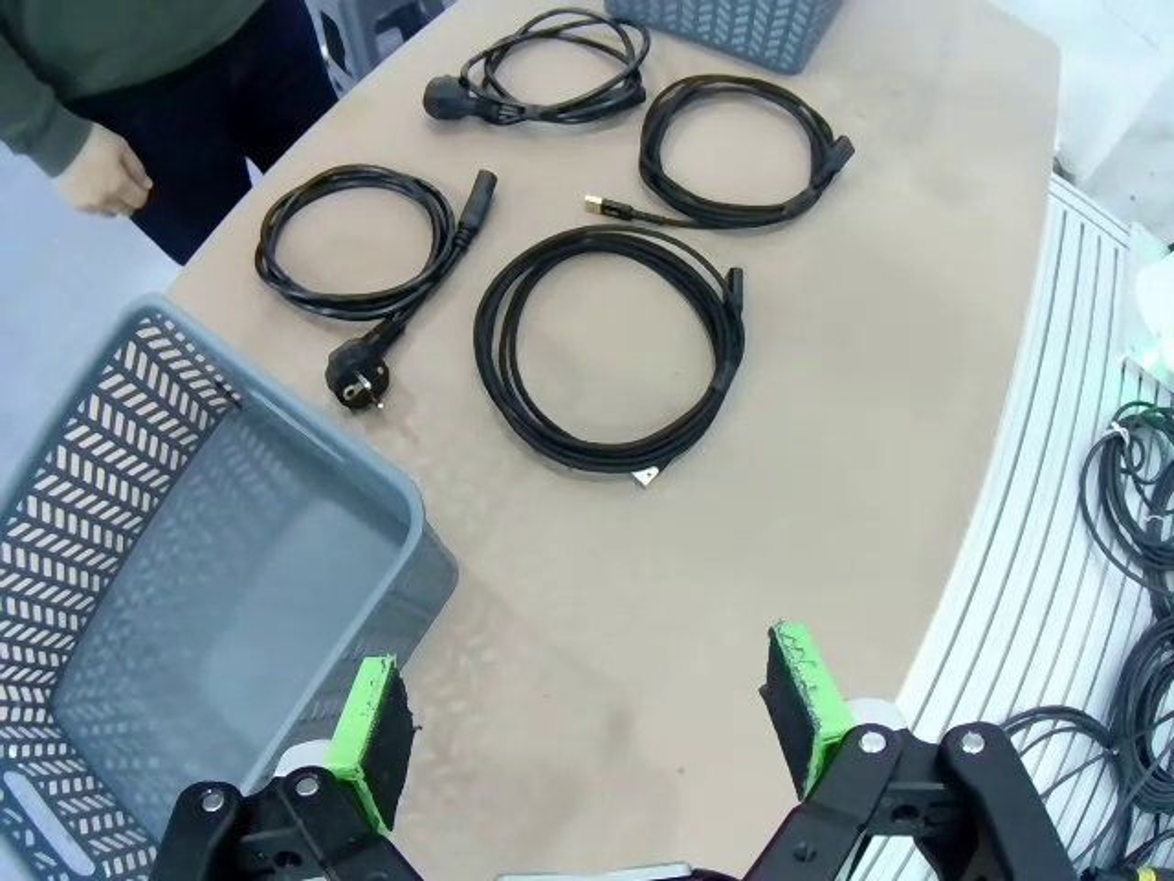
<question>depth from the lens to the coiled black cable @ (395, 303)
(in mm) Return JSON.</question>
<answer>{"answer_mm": 413}</answer>
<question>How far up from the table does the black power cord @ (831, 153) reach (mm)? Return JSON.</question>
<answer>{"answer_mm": 27}</answer>
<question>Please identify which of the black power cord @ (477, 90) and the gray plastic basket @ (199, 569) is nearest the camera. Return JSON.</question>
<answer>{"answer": "gray plastic basket"}</answer>
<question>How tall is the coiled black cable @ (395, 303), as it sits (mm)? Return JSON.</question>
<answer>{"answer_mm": 17}</answer>
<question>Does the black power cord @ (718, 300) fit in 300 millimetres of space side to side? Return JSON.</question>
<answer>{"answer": true}</answer>
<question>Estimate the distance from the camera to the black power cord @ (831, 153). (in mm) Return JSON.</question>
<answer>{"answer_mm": 442}</answer>
